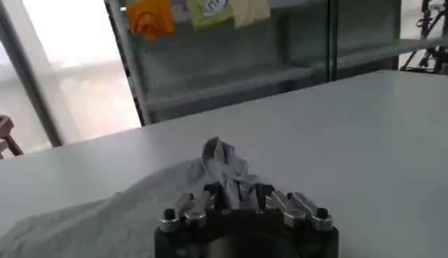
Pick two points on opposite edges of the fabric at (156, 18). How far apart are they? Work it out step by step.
Physical size ≈ 17.9 cm
Edges: (129, 24), (171, 15)
Size in the image = √((171 - 129)² + (24 - 15)²) = 43 px
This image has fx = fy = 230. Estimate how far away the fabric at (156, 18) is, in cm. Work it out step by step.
Distance from the camera = focal length · physical size / size in the image = 230 · 17.9 / 43 = 95.7 cm
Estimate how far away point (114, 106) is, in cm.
159.8
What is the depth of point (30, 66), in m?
1.44
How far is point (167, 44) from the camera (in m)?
1.36
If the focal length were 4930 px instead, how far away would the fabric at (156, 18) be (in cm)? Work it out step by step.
Distance from the camera = focal length · physical size / size in the image = 4930 · 17.9 / 43 = 2052.3 cm
